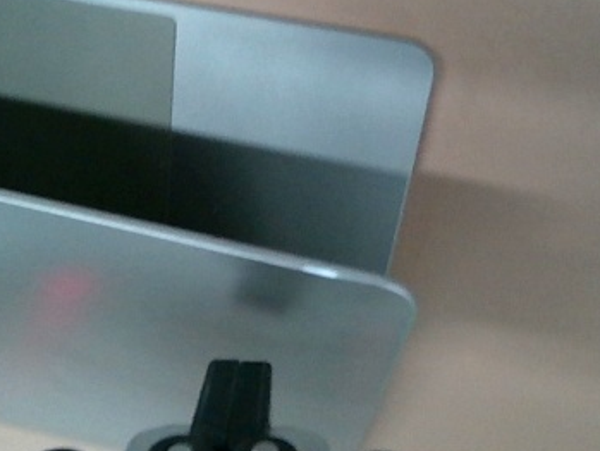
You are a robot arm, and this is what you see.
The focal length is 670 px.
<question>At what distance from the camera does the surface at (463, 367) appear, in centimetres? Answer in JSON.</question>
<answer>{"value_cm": 27.1}</answer>
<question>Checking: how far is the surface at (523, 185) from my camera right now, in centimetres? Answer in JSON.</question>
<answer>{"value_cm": 22.8}</answer>
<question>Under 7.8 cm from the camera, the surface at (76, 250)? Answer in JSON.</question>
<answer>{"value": false}</answer>
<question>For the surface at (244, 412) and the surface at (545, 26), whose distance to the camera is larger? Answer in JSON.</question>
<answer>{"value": "surface at (545, 26)"}</answer>
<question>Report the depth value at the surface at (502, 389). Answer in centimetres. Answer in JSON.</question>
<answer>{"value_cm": 27.4}</answer>
